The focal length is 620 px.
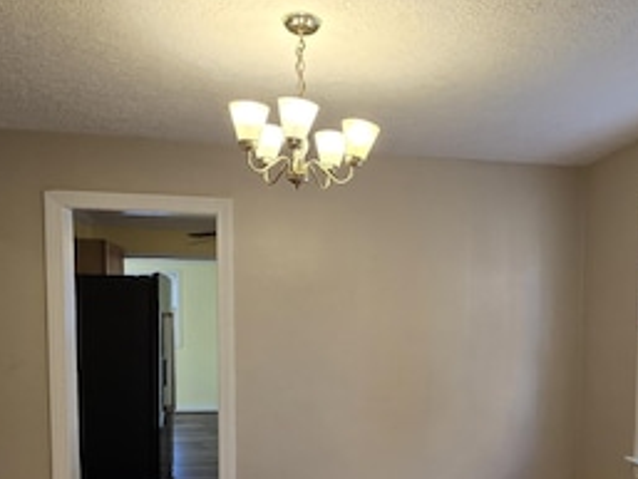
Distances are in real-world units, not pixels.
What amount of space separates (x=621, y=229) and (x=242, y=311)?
2.27 metres

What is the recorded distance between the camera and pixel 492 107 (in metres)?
3.00

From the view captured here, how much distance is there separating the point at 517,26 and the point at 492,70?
1.26ft

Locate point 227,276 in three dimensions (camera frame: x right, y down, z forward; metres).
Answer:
(-0.50, 0.25, 3.73)

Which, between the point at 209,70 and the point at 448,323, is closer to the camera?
the point at 209,70

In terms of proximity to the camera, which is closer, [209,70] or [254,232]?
[209,70]

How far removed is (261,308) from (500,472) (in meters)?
1.83

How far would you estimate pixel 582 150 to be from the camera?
3633 millimetres

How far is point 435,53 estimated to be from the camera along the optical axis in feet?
8.10

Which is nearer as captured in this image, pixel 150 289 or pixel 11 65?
pixel 11 65

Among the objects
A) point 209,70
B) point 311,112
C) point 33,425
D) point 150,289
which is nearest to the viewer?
point 311,112

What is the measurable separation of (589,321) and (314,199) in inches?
74.4

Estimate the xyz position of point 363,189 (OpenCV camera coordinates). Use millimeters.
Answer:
(300, -264, 3856)

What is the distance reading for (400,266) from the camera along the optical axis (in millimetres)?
3825

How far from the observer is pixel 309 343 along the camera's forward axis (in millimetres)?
3743

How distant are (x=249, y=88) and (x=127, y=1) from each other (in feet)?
2.49

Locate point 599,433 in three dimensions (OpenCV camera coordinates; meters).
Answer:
(1.74, 1.19, 3.51)

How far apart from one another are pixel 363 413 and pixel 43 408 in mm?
1813

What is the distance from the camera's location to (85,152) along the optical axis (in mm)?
3787

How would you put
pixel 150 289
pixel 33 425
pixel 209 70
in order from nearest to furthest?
pixel 209 70 → pixel 33 425 → pixel 150 289

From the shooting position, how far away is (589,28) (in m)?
2.18

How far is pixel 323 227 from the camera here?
382cm

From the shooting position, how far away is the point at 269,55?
8.40 ft
